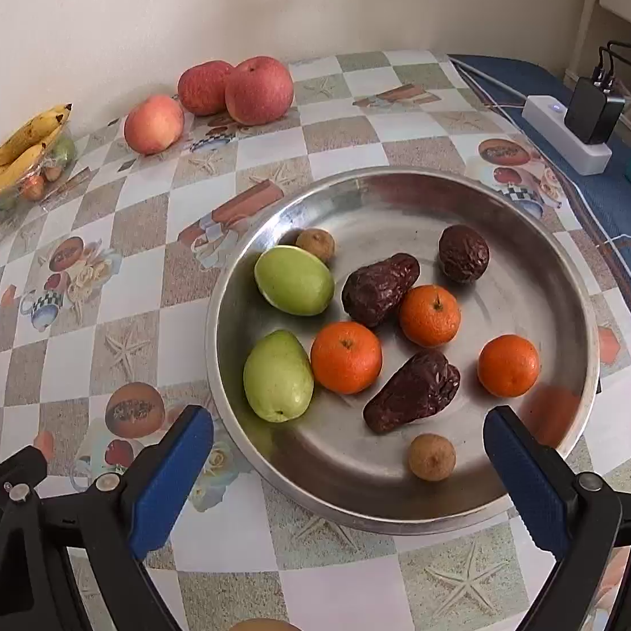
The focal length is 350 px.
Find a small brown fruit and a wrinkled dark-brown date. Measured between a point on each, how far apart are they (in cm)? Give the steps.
Small brown fruit: pixel (431, 454), depth ~ 15.8 cm
Wrinkled dark-brown date: pixel (421, 387), depth ~ 16.6 cm
Offset in the image plane ~ 3.3 cm
Depth offset = 16.6 - 15.8 = 0.8 cm
Straight-line distance = sqrt(offset in the image plane**2 + depth offset**2) = sqrt(3.3**2 + 0.8**2) = 3.4 cm
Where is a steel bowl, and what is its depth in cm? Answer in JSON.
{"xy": [348, 474], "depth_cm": 16.9}
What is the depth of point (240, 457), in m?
0.180
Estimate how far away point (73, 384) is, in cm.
20.4
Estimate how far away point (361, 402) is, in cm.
19.2
